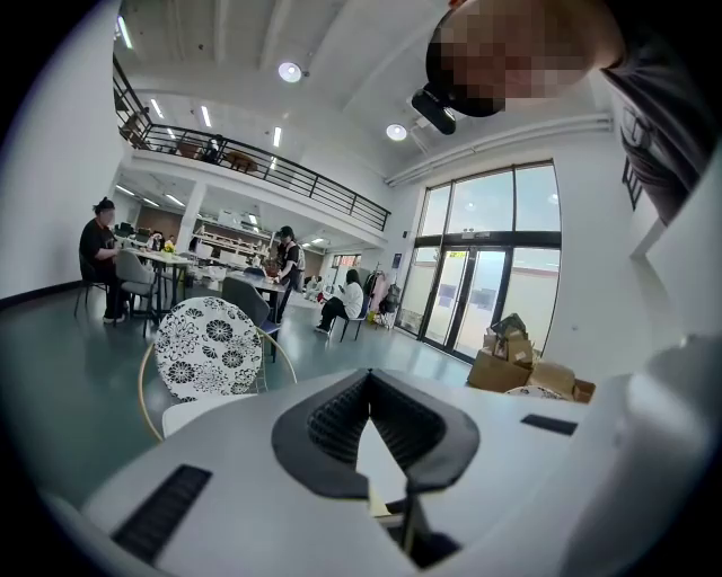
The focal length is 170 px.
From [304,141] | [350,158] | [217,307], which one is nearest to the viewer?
[217,307]

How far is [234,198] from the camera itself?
343.9 cm

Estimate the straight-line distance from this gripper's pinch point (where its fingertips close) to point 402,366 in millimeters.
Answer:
2494

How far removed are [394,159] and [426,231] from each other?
2.776m

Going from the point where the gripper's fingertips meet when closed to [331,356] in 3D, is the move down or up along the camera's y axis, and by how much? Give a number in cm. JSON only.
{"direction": "down", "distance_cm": 85.2}

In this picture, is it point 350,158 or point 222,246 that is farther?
point 350,158

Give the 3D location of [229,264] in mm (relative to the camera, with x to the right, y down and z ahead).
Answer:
(-3054, -522, 3296)

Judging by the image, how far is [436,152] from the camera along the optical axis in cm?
367.3

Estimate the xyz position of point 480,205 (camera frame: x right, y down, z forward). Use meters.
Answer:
(2.684, -1.877, 3.246)

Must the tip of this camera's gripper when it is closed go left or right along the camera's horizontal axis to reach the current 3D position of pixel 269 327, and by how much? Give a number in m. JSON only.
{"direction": "left", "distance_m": 0.837}

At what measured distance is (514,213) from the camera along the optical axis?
258.9 centimetres

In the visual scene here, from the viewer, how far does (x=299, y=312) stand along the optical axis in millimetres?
3754

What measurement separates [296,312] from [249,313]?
8.955 ft

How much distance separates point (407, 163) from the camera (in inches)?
180.83

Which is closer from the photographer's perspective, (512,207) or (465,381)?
(465,381)

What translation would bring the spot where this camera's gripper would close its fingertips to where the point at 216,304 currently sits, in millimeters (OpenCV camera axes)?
(-553, 13, 404)

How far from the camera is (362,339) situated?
9.979ft

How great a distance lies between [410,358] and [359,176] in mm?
5129

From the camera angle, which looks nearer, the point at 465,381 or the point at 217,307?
the point at 217,307

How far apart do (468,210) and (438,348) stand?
3327 mm

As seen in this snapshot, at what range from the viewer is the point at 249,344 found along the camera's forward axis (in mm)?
596

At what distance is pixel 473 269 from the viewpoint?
327.2 centimetres

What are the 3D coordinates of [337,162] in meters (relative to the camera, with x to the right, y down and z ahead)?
(-0.739, -3.641, 4.303)

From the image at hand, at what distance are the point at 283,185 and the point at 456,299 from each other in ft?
16.504

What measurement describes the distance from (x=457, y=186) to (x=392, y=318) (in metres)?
3.950

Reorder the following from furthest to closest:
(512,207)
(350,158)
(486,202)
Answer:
(350,158) > (486,202) > (512,207)

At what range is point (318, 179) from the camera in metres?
4.118
